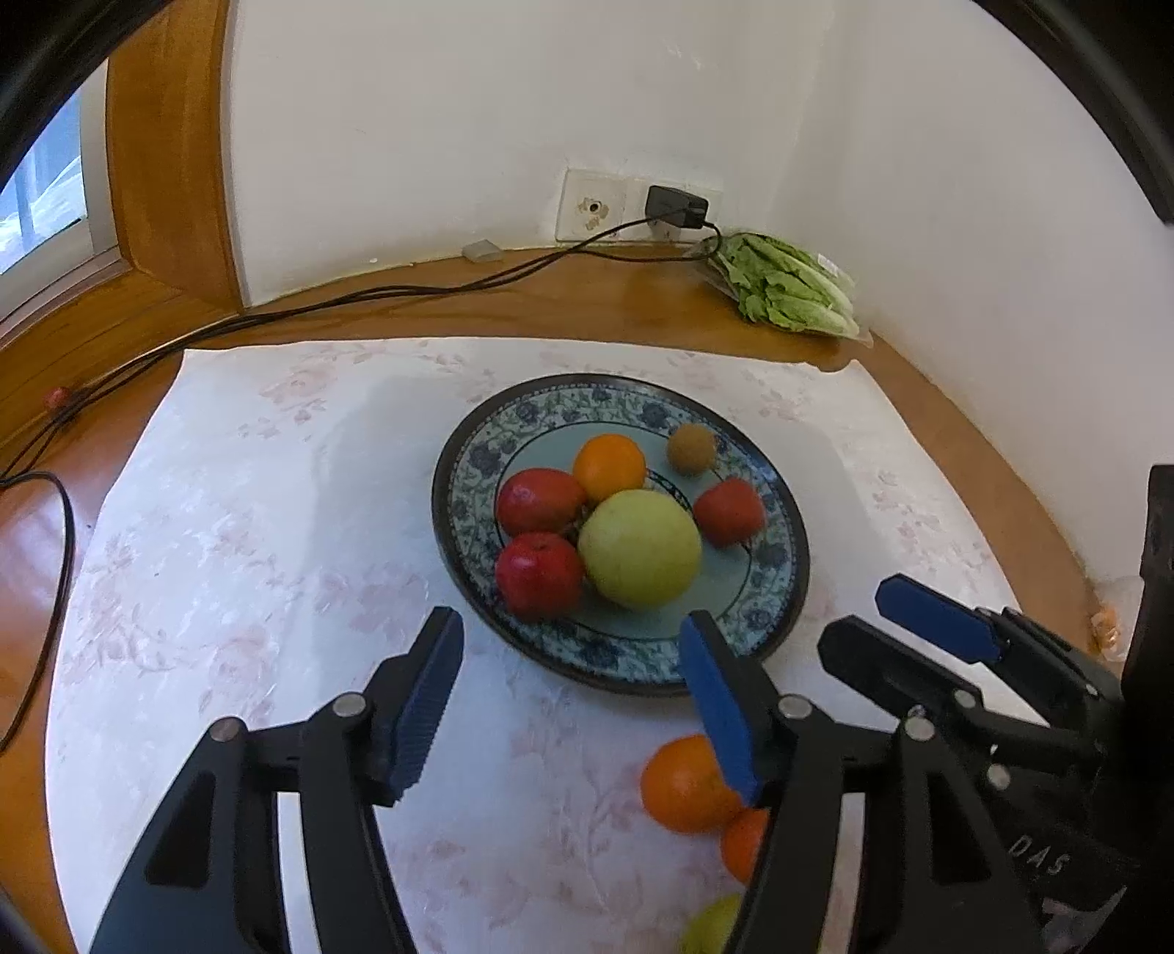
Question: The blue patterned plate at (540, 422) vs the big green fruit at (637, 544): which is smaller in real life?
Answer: The big green fruit

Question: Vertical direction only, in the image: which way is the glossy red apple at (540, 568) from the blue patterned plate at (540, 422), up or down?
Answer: Down

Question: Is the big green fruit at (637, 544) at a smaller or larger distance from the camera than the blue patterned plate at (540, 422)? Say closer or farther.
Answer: Closer

